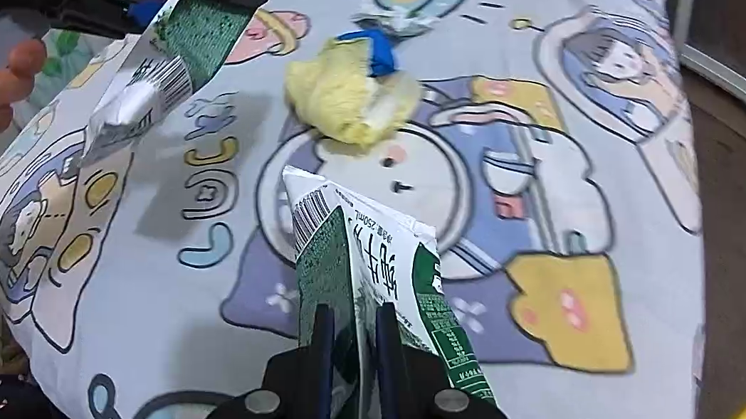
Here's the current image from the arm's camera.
the yellow crumpled wrapper aperture needed: 9.4 centimeters
distance from camera to the blue scrap: 35.3 centimeters
distance from the cartoon tablecloth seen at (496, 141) to the blue scrap seen at (379, 49): 12.6 centimeters
